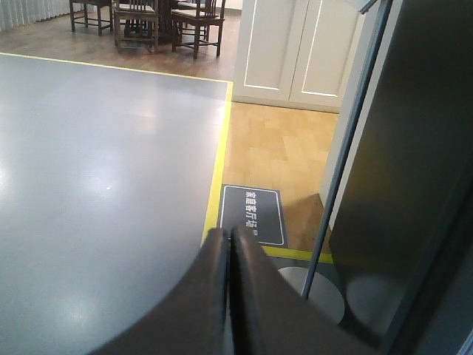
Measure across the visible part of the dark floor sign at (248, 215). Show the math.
Actual span ≈ 29.4 cm
Edges: (220, 212), (283, 219)
Span in the image = √((283 − 220)² + (219 − 212)²) = 63 px
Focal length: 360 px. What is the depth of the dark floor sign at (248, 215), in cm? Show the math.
Depth = focal length × actual span / span in the image = 360 × 29.4 / 63 = 168.0 cm
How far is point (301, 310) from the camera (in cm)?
7.4
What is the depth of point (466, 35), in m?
0.737
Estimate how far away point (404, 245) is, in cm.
89.5
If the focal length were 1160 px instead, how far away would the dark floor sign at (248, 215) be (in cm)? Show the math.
Depth = focal length × actual span / span in the image = 1160 × 29.4 / 63 = 541.3 cm
